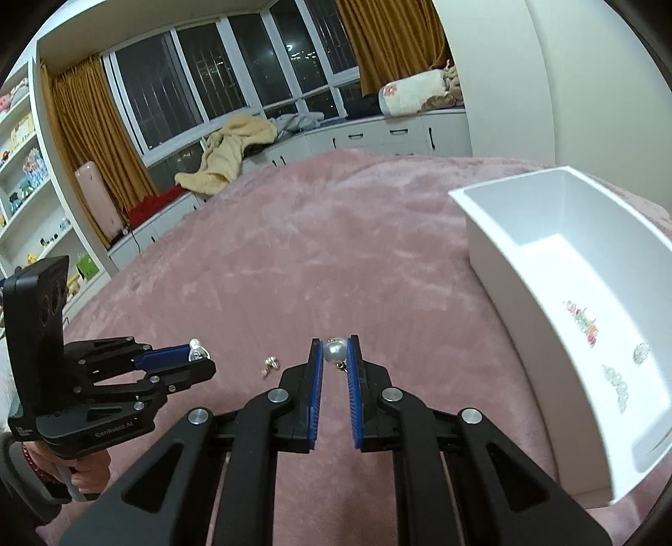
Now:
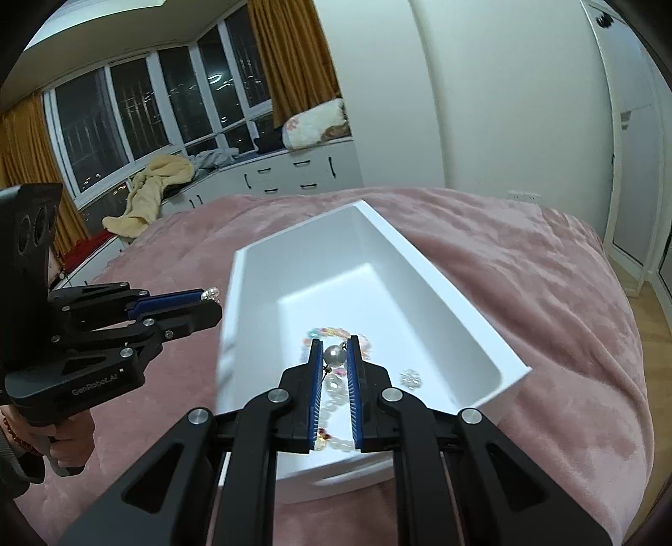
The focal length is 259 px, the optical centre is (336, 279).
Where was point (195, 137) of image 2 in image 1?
[274, 101]
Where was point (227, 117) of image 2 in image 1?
[307, 83]
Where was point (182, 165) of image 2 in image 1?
[264, 125]
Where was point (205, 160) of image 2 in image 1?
[289, 122]
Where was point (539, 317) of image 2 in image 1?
out of view
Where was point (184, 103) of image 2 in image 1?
[259, 68]
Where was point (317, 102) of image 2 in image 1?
[409, 71]
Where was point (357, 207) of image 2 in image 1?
[568, 171]
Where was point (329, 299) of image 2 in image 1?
[535, 266]
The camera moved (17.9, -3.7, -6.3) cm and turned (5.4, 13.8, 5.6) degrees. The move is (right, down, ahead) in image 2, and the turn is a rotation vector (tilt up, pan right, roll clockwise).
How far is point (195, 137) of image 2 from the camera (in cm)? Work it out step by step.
Match in image 1: (274, 101)
Lens distortion: too large to triangulate
Estimated depth ≈ 221.3 cm
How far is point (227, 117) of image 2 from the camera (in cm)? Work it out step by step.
Match in image 1: (307, 83)
Lens distortion: too large to triangulate
Estimated depth ≈ 224.8 cm
